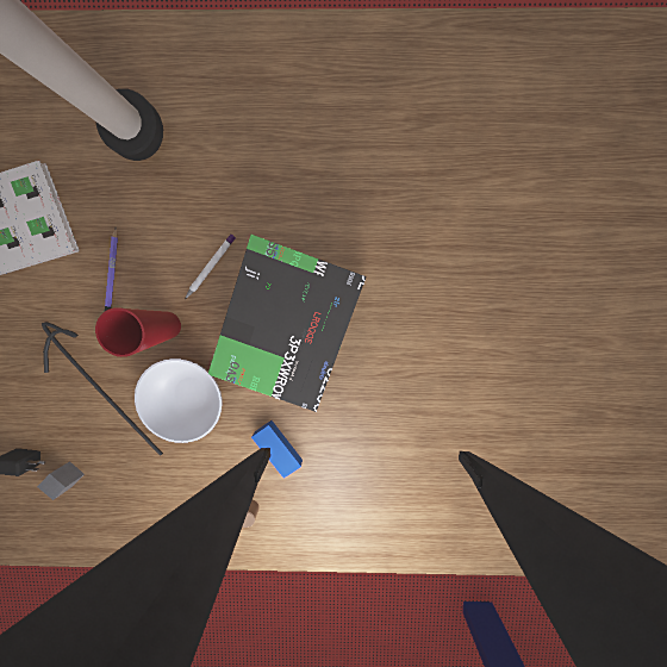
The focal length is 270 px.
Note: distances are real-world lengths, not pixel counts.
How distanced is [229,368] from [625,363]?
0.64 meters

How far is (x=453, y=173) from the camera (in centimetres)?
41.6

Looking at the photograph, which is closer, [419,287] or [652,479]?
[419,287]

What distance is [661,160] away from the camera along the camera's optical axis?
1.345 feet

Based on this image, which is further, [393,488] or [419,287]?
[393,488]

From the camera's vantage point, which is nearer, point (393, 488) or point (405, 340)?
point (405, 340)

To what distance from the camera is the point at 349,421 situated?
47.0 centimetres

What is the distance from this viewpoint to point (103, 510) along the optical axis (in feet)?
1.64

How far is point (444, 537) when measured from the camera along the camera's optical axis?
1.631 ft

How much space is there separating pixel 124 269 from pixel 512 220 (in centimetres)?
63.0

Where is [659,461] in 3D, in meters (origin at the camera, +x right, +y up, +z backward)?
(0.572, -0.225, -0.473)

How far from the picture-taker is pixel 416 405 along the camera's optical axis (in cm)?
46.5

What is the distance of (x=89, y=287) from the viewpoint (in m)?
0.45

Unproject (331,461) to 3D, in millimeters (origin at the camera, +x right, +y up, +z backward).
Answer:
(-3, -229, -481)

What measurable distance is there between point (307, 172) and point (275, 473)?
51.2 centimetres

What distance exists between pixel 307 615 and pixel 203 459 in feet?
4.93

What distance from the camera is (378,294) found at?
1.449ft

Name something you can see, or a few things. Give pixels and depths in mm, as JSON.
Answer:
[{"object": "pencil", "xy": [111, 270], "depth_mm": 435}, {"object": "box", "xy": [285, 323], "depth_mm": 365}, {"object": "cylinder", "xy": [251, 515], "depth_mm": 463}, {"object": "cup", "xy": [128, 331], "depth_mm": 398}, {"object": "block", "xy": [279, 449], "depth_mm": 457}, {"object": "pen", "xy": [211, 265], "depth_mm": 430}]
